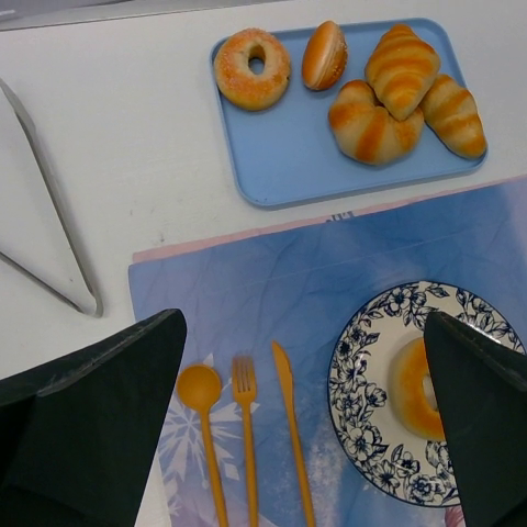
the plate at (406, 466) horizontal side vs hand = right
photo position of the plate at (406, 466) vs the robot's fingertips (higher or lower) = lower
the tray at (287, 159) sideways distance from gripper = left 3.4 centimetres
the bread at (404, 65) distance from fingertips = 40.1 centimetres
